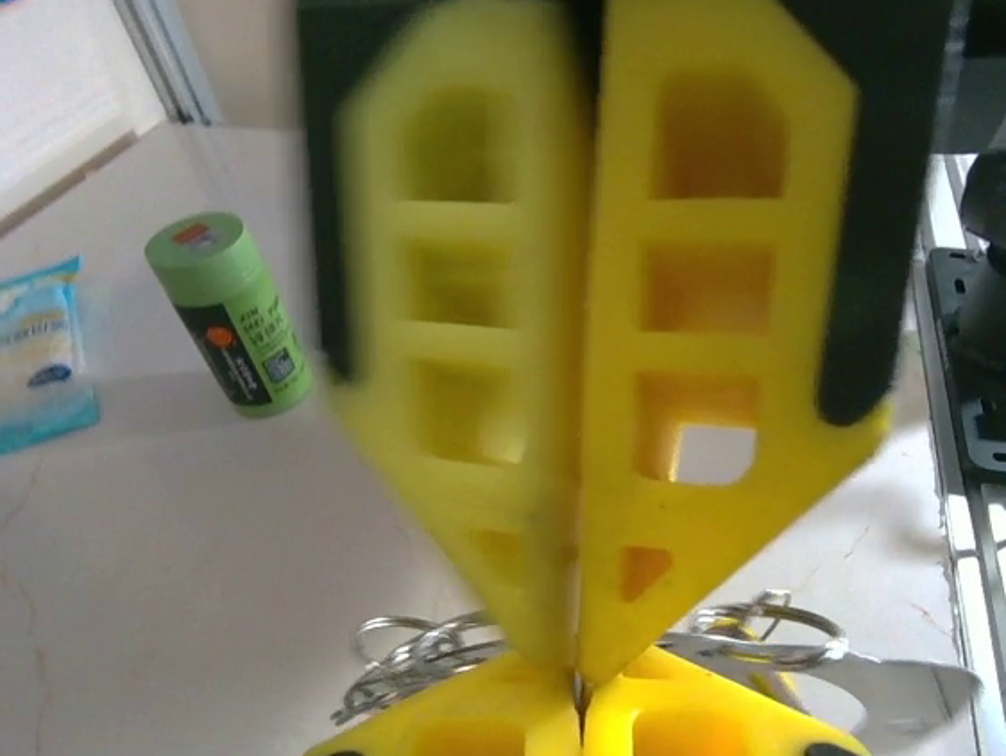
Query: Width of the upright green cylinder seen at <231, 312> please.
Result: Roughly 4.9 cm
